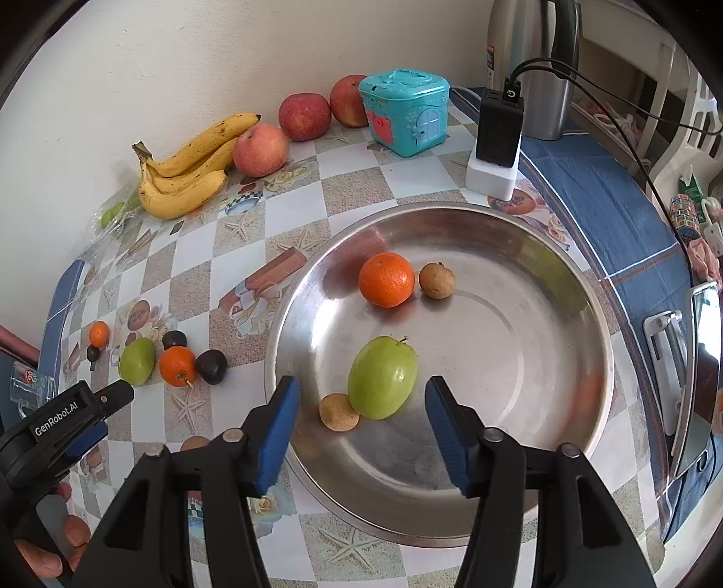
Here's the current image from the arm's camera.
The estimated depth of the point at (542, 341) from the camera is 17.1 cm.
The camera sees the point at (270, 291) at a depth of 23.5 cm.
The straight-line distance between the point at (361, 260) and the point at (406, 154) is 15.5 cm.
Checking the point at (394, 491) against the point at (361, 260), the farther from the camera turns out to be the point at (361, 260).
The estimated distance from the point at (270, 291) to the point at (542, 341) is 22.5 cm.
Measured in 3D, the distance from the point at (353, 498) to the point at (394, 491) is 2.8 cm.
By my estimate, the point at (406, 114) is 22.0 cm from the camera.
